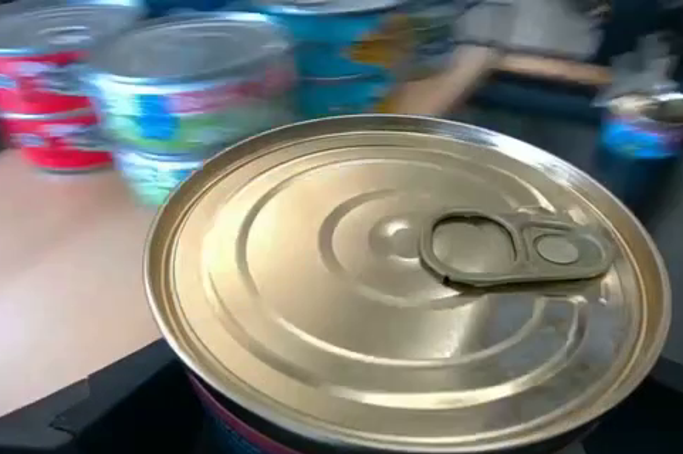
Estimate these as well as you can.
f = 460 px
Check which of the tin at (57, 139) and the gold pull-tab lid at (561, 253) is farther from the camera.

The tin sits farther back.

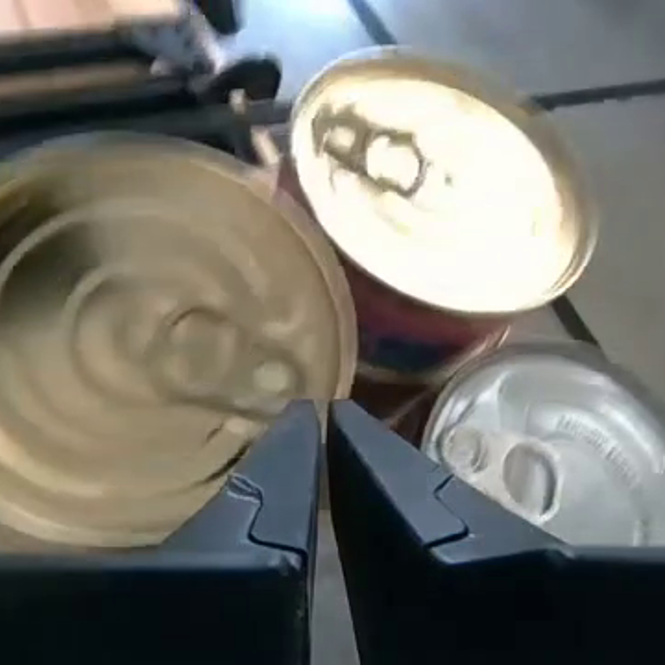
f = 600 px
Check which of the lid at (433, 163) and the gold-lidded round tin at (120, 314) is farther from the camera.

The lid sits farther back.

